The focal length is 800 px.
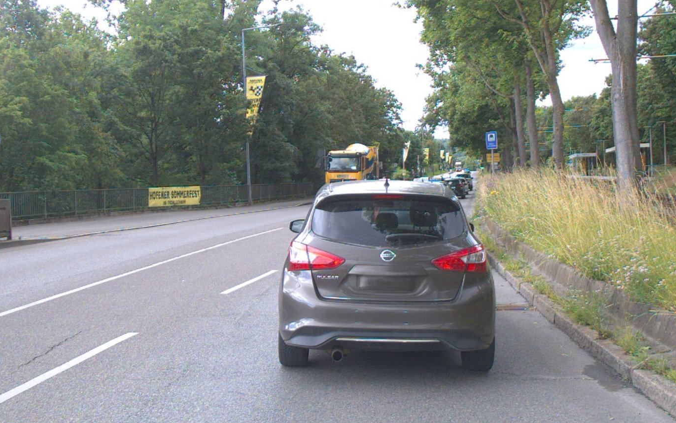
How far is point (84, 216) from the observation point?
34085 millimetres

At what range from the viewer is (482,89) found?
46.0m

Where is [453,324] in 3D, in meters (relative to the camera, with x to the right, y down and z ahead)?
(0.86, 0.79, 5.93)

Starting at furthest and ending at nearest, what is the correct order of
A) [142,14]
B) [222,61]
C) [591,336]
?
[142,14] → [222,61] → [591,336]

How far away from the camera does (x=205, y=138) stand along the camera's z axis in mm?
45646

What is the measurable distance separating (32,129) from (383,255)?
95.1 ft

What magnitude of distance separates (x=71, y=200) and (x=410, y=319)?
2971cm

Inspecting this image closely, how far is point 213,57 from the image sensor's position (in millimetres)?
44219

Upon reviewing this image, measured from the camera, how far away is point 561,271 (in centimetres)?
1075

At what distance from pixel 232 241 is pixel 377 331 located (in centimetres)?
1446

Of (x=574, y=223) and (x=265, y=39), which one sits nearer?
(x=574, y=223)

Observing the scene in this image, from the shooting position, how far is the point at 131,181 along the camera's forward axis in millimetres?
46953

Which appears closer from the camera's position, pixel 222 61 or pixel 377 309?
pixel 377 309

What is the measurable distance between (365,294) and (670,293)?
282 cm

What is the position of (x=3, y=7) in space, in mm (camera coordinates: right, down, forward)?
(-15478, -8954, 36662)

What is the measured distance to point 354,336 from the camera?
599cm

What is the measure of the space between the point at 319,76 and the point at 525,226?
54651 millimetres

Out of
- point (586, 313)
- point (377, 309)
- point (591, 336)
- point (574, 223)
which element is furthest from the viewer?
point (574, 223)

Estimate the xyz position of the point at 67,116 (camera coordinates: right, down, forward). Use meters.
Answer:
(-11.45, -3.80, 33.69)

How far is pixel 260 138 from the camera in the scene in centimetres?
5593

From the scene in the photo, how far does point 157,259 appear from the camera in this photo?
15742 millimetres

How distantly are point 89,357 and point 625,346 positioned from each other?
15.0 feet

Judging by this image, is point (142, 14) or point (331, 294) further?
point (142, 14)
